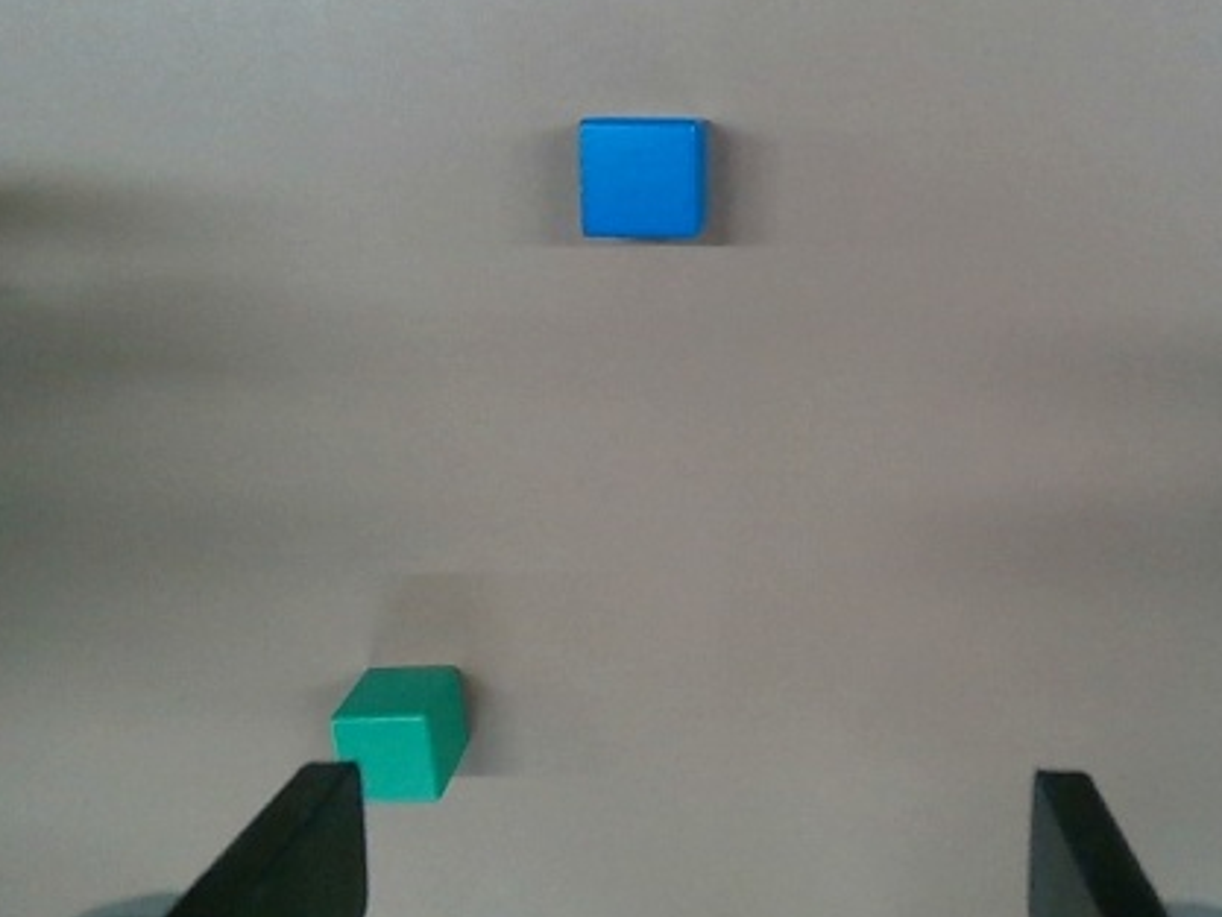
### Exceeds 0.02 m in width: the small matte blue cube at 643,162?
Yep.

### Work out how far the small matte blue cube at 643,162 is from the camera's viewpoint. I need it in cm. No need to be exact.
48 cm.

